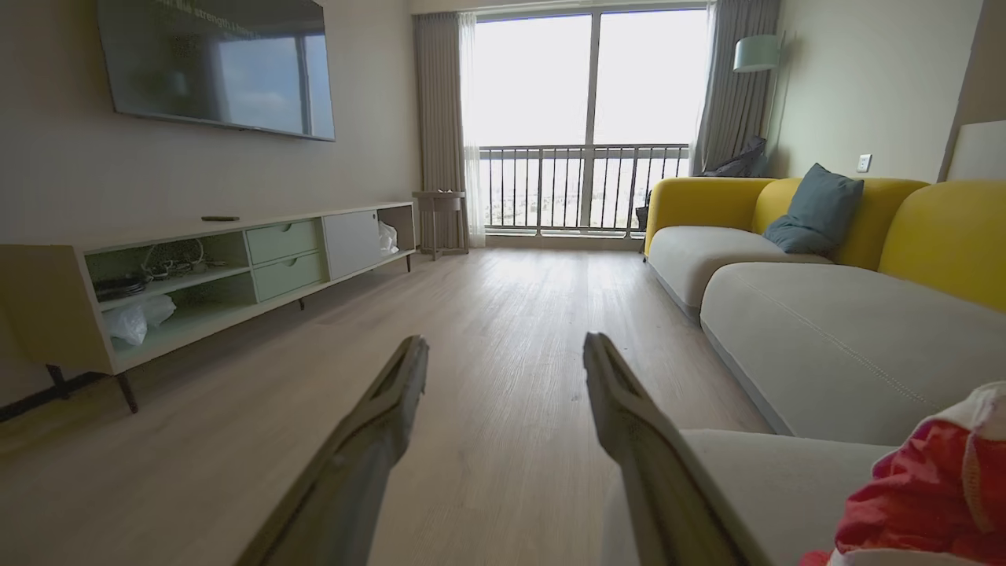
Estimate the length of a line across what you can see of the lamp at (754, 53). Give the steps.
True span ≈ 29.1 cm
Edges: (735, 53), (779, 53)
Span in the image = 779 - 735 = 44 px
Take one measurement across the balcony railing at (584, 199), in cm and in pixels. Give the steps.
True span ≈ 75.4 cm
Edges: (584, 145), (585, 231)
Span in the image = sqrt((585 - 584)^2 + (231 - 145)^2) = 86 px
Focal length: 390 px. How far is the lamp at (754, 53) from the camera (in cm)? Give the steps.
Distance = focal length * true span / span in the image = 390 * 29.1 / 44 = 257.9 cm
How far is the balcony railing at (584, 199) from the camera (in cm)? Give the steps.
Distance = focal length * true span / span in the image = 390 * 75.4 / 86 = 341.9 cm
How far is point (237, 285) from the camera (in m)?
1.493
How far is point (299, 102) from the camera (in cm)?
197.1
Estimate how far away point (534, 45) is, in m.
3.246
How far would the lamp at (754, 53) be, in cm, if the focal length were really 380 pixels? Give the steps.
Distance = focal length * true span / span in the image = 380 * 29.1 / 44 = 251.3 cm
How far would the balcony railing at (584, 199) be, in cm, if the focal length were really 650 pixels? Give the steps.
Distance = focal length * true span / span in the image = 650 * 75.4 / 86 = 569.9 cm
